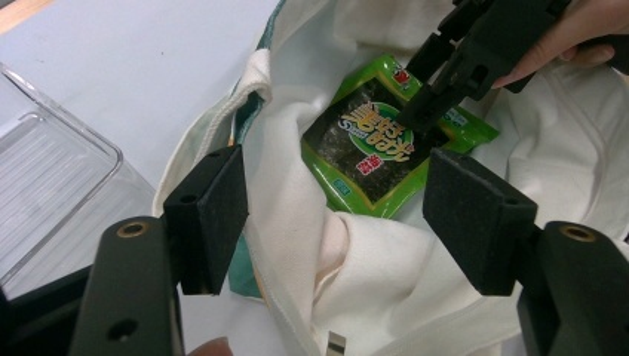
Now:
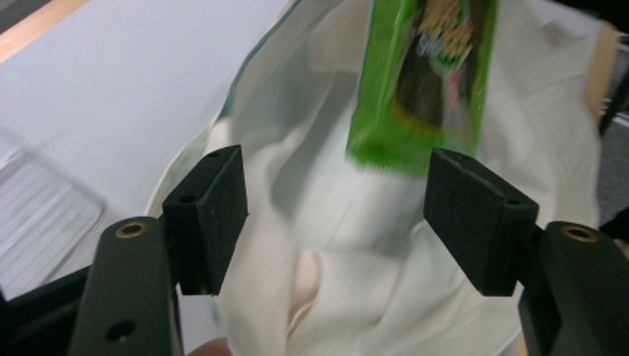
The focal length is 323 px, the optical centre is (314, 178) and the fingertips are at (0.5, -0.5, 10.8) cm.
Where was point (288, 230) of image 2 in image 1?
[317, 189]
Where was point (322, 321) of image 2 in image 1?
[349, 288]
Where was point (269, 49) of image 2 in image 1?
out of view
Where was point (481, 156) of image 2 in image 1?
[510, 133]
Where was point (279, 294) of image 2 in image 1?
[307, 255]
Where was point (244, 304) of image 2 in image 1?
[270, 261]
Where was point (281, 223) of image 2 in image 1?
[310, 180]
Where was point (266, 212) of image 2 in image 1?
[295, 167]
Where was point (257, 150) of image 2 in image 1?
[284, 104]
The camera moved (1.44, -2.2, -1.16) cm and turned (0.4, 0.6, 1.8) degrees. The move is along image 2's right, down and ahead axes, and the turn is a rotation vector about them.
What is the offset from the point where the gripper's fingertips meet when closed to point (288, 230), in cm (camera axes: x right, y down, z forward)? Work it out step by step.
In image 1: (317, 189)
Lens distortion: small
Corrected for the turn = (317, 189) rotated by (-0.4, -0.6, -1.8) degrees = (314, 191)
Parallax in y = 191 - 230 = -39 px
Pixels from centre = 191 - 178 = 13 px
Depth = (focal length * move down - pixels from centre * move ahead) / parallax = (323 * (-2.2) - 13 * (-1.16)) / (-39) = (-710.6 - (-15.08)) / (-39) = -695.52 / (-39) = 17.8 cm
Right of the camera = (x - centre x) * depth / focal length = (288 - 314) * 17.8 / 323 = -1.4 cm
Down from the camera = (y - centre y) * depth / focal length = (230 - 178) * 17.8 / 323 = 2.9 cm
From the fingertips = (right, down, depth) - fingertips = (-1.4, 2.9, 17.8) - (0.5, -0.5, 10.8) = (-1.9, 3.4, 7.0) cm
Between the fingers? no
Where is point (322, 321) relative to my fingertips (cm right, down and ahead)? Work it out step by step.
In image 1: (349, 288)
Lens distortion: small
Corrected for the turn = (349, 288) rotated by (-0.4, -0.6, -1.8) degrees = (349, 289)
Parallax in y = 289 - 321 = -32 px
Pixels from centre = 289 - 178 = 111 px
Depth = (focal length * move down - pixels from centre * move ahead) / parallax = (323 * (-2.2) - 111 * (-1.16)) / (-32) = (-710.6 - (-128.76)) / (-32) = -581.84 / (-32) = 18.2 cm
Right of the camera = (x - centre x) * depth / focal length = (322 - 314) * 18.2 / 323 = 0.5 cm
Down from the camera = (y - centre y) * depth / focal length = (321 - 178) * 18.2 / 323 = 8.1 cm
From the fingertips = (right, down, depth) - fingertips = (0.5, 8.1, 18.2) - (0.5, -0.5, 10.8) = (0.0, 8.6, 7.4) cm
Between the fingers? no
